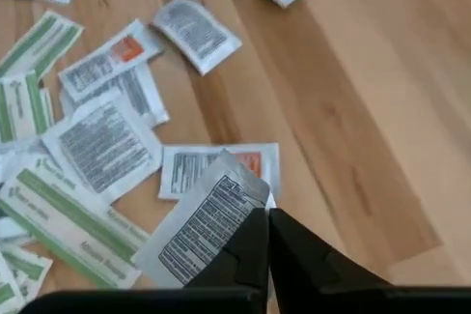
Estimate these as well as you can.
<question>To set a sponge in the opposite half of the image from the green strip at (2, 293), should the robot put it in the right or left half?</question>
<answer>Right.</answer>
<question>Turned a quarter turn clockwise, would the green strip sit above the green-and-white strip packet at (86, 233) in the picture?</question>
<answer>Yes.</answer>
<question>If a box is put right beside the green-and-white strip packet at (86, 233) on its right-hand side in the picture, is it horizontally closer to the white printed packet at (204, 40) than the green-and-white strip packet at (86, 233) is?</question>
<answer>Yes.</answer>
